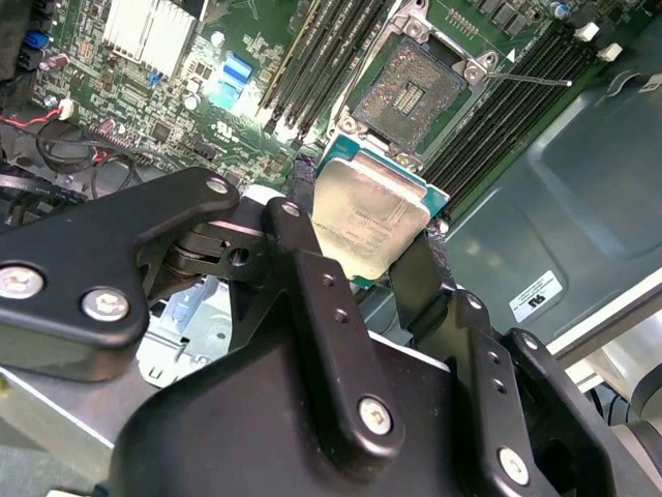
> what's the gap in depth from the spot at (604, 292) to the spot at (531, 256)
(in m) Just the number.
0.058
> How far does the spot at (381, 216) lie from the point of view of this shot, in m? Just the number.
0.145
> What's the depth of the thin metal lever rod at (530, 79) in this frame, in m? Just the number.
0.256
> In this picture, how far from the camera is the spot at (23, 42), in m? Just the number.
0.252
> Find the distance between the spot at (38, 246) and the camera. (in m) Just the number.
0.064
